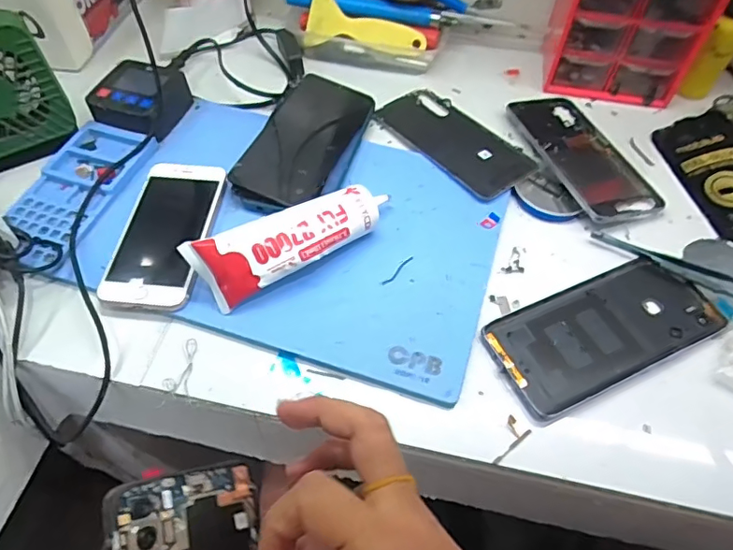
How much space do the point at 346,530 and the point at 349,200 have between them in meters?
0.24

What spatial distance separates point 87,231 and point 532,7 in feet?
1.69

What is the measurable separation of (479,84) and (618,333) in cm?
32.1

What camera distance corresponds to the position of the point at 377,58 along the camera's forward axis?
563 millimetres

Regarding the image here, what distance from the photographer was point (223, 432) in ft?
1.47

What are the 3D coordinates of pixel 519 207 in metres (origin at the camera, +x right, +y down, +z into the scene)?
(0.132, -0.058, 0.452)

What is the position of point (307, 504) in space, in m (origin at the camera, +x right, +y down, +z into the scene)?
(-0.026, 0.099, 0.226)

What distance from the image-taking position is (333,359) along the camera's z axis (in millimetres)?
362

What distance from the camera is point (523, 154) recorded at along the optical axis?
0.49 metres

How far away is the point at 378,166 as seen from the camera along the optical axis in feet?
1.56

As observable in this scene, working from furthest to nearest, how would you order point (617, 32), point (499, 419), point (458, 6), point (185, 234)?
point (458, 6) > point (617, 32) > point (185, 234) > point (499, 419)

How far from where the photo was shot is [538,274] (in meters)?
0.41

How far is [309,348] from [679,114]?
17.76 inches

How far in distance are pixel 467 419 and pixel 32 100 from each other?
1.457 ft

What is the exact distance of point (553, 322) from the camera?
387 mm

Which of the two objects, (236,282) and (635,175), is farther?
(635,175)

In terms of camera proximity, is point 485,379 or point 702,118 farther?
point 702,118

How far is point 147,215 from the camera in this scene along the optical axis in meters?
0.45

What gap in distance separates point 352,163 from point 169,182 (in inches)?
6.23

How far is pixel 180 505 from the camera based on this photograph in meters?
0.24

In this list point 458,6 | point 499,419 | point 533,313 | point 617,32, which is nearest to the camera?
point 499,419

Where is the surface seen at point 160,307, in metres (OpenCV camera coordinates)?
(-0.148, 0.023, 0.377)

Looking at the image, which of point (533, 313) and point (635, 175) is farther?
point (635, 175)
